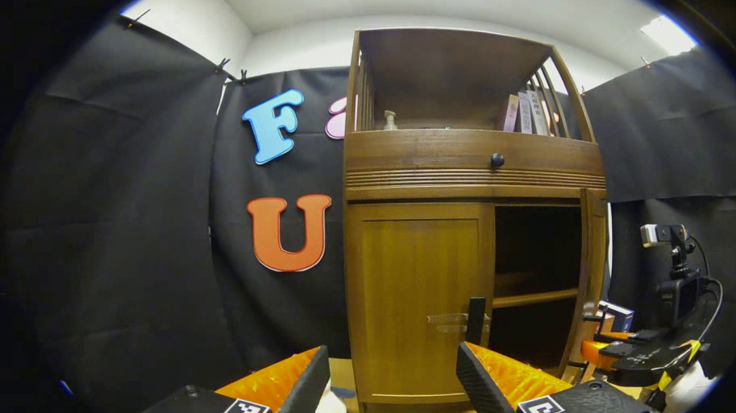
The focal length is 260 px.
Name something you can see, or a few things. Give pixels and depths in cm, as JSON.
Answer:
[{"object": "brown wooden double-door shoe cabinet", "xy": [472, 183], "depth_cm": 42.2}]

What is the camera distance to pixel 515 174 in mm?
413

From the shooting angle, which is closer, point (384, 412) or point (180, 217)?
point (384, 412)

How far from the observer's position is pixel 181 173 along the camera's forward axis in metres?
0.686

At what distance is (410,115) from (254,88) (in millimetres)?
669

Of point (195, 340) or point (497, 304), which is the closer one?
point (497, 304)

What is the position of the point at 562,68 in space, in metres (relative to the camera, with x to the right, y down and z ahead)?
(0.493, -0.455, 0.449)

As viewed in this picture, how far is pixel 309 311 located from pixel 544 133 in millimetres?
1017

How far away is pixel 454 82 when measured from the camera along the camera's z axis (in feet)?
2.396

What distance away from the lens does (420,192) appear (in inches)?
17.01

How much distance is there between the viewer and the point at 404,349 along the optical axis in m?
0.425

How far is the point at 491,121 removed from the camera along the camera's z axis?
81.6 cm

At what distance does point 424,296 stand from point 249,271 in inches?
26.93

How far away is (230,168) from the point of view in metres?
0.861

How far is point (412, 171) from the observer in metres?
0.441

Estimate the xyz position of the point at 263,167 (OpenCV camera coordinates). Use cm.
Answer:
(-38.5, -17.2, 88.7)

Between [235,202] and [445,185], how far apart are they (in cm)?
74.6
